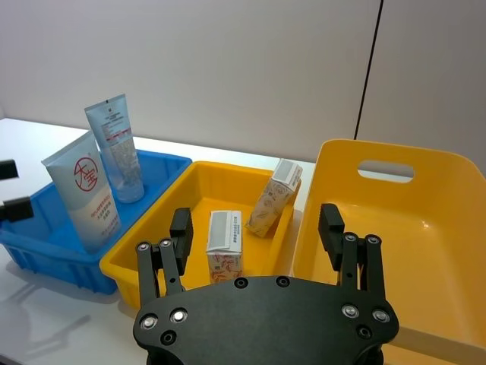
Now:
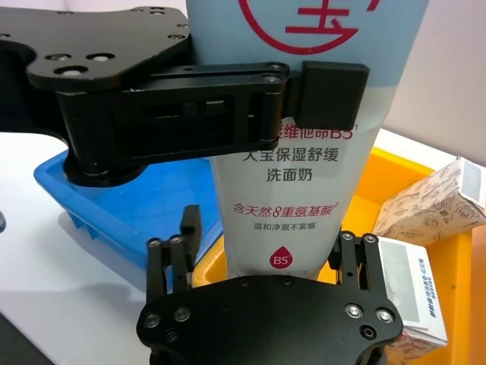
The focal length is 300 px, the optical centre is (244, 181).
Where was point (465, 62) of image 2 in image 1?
[288, 100]
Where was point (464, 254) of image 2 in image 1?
[285, 216]
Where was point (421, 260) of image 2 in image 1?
[235, 217]
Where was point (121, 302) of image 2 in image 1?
[60, 308]
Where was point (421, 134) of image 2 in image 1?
[286, 152]
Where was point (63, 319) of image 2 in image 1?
[13, 330]
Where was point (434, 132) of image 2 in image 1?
[293, 149]
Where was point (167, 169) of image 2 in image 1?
hidden
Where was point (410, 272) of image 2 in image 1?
[226, 224]
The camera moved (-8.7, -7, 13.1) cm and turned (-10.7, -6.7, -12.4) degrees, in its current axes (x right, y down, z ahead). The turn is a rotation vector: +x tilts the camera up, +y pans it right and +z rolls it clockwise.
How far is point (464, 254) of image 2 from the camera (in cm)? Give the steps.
In image 1: (285, 216)
Lens distortion: small
With the camera's turn undone = (285, 216) rotated by (10.7, 6.7, 12.4) degrees = (318, 172)
Parallax in x = 318 - 464 = -146 px
Pixels from centre = 318 - 244 = 74 px
Depth = (focal length * move right - pixels from centre * move ahead) / parallax = (300 * (-8.7) - 74 * 13.1) / (-146) = (-2610 - 969.4) / (-146) = -3579.4 / (-146) = 24.5 cm
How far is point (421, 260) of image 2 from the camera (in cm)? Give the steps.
In image 1: (235, 217)
Lens distortion: small
With the camera's turn undone = (235, 217) rotated by (10.7, 6.7, 12.4) degrees = (268, 162)
Parallax in x = 268 - 421 = -153 px
Pixels from centre = 268 - 244 = 24 px
Depth = (focal length * move right - pixels from centre * move ahead) / parallax = (300 * (-8.7) - 24 * 13.1) / (-153) = (-2610 - 314.4) / (-153) = -2924.4 / (-153) = 19.1 cm
